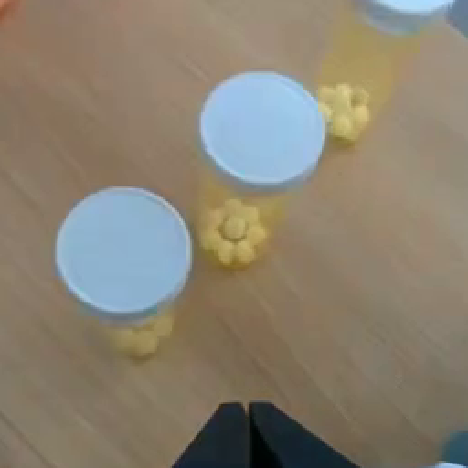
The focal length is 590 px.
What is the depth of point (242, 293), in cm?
17.9
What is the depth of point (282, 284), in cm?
18.0
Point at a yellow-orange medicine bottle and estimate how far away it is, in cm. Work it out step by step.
Position in the image: (262, 125)
Opposite edges: (203, 168), (311, 172)
Apparent span = √((311 − 203)² + (172 − 168)²) = 108 px
Actual span ≈ 2.2 cm
Depth = focal length × actual span ÷ apparent span = 590 × 2.2 ÷ 108 = 12.0 cm
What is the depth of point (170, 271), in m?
0.114
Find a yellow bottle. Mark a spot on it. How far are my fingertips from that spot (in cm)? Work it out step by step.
Where the fingertips would meet: pixel (254, 425), depth ≈ 10.9 cm
Yellow bottle: pixel (382, 22), depth ≈ 13.7 cm
Ahead = object depth − fingertip depth = 13.7 − 10.9 = 2.8 cm
Right of the fingertips ≈ 3.3 cm
Down from the fingertips ≈ -8.9 cm
Distance = √(ahead² + right² + down²) = √(2.8² + 3.3² + (-8.9)²) = 9.9 cm
